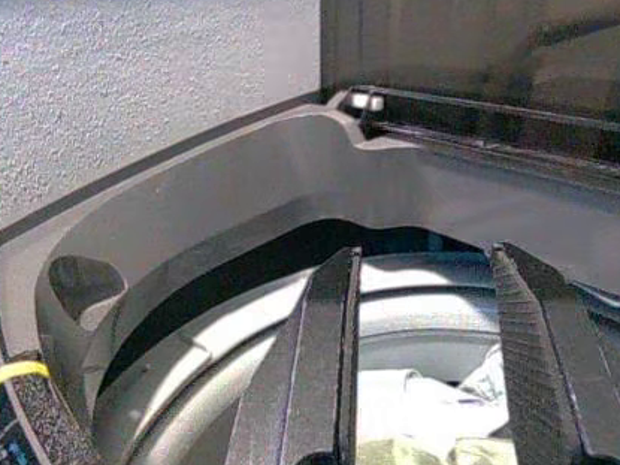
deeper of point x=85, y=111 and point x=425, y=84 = point x=85, y=111
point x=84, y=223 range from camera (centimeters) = 38.3
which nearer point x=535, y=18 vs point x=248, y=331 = point x=535, y=18
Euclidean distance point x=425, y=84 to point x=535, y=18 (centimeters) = 9.9
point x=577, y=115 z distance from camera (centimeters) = 34.6
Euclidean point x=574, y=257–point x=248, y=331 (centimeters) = 24.5
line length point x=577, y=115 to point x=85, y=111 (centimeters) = 41.5
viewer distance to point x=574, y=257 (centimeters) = 36.8
